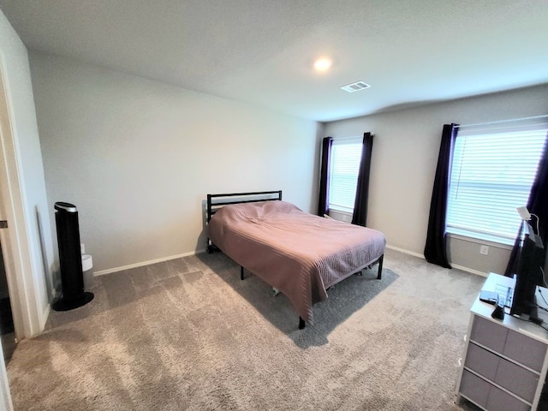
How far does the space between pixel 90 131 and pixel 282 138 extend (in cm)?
286

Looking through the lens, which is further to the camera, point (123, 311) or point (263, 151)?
point (263, 151)

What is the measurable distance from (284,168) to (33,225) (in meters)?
3.49

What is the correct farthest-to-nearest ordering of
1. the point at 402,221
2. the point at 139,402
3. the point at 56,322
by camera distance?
the point at 402,221 > the point at 56,322 > the point at 139,402

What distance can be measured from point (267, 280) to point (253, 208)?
4.87 feet

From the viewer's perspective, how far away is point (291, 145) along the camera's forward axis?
4.39m

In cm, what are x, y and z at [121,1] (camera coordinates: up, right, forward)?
(132, -98, 141)

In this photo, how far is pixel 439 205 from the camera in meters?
3.21

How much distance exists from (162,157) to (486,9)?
326 centimetres

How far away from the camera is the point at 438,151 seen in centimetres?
326

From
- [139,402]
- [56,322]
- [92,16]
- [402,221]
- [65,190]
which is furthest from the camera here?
[402,221]

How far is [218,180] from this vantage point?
3486 millimetres

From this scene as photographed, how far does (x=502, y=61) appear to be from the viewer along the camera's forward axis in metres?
1.96

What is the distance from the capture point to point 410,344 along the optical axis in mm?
1771

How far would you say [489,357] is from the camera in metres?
1.25

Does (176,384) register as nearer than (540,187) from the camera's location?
Yes

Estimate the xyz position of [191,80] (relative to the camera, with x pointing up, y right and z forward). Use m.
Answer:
(1.53, -1.02, 2.70)

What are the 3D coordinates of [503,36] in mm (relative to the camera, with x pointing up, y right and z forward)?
(1242, 1688, 1612)

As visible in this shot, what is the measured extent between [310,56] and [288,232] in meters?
1.82

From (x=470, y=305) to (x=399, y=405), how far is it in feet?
5.53

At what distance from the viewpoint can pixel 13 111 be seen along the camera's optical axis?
1.56 metres

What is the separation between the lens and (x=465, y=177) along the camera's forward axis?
307cm

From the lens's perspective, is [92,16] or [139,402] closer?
[139,402]
